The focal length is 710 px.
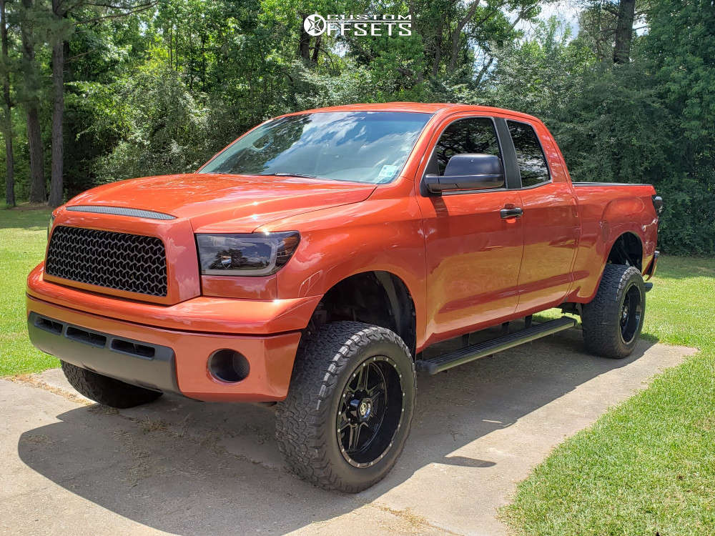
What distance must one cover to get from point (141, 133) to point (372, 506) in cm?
2254

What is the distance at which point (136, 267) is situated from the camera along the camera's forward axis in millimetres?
3355

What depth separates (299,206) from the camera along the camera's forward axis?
3.52 meters

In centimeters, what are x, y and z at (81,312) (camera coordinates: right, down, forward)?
(-136, 22, 349)

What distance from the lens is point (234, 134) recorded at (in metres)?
24.7

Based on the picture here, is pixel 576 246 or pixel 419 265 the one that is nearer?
pixel 419 265

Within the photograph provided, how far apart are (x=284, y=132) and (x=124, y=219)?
1798 mm

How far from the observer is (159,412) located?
468cm

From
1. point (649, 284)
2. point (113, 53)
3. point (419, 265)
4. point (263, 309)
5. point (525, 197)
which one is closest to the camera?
point (263, 309)

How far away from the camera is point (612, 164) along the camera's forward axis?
52.9 feet

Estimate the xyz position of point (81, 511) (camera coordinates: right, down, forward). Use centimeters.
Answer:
(-128, 113, 329)

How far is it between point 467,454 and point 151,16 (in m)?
29.4

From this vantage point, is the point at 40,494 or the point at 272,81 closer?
the point at 40,494

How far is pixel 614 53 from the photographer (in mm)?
19062

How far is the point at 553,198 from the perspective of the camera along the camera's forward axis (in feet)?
17.3

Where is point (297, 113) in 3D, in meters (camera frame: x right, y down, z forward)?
(-0.45, -1.15, 5.27)

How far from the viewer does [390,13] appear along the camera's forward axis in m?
26.3

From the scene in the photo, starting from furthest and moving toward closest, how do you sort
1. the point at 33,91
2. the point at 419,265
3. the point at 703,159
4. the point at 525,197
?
the point at 33,91 → the point at 703,159 → the point at 525,197 → the point at 419,265

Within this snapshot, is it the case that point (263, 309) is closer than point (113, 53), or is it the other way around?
point (263, 309)

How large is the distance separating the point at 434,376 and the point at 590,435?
166 centimetres

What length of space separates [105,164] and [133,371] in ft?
81.0

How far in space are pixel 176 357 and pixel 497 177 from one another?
7.15 ft

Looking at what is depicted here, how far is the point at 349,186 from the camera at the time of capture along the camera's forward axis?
3.92 metres
